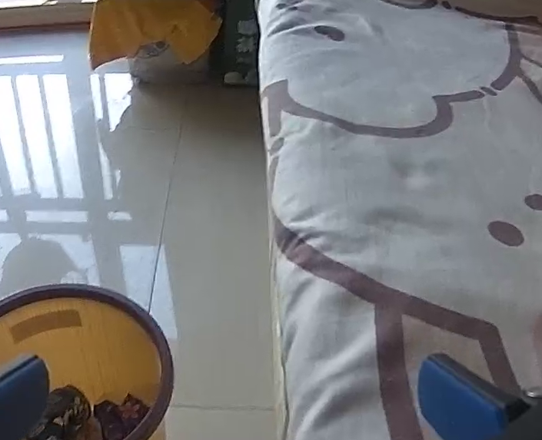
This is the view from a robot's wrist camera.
Give me the depth of pixel (333, 286). Measure in cm. Reply in plain English. -> In camera coordinates, pixel (333, 286) has a depth of 24.1 cm.
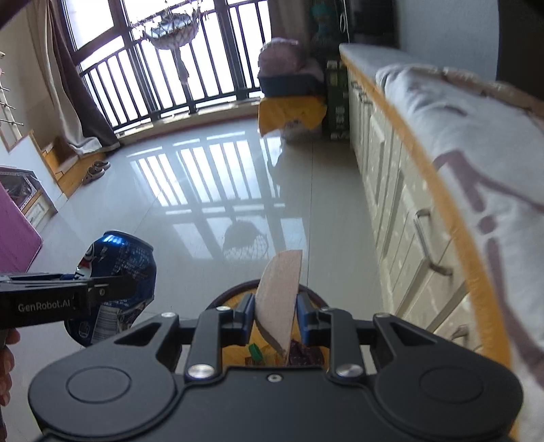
Give me the depth of pixel (170, 175). Measure in cm. Reply in plain English. -> In camera coordinates, pixel (170, 175) has a depth of 132.7 cm.
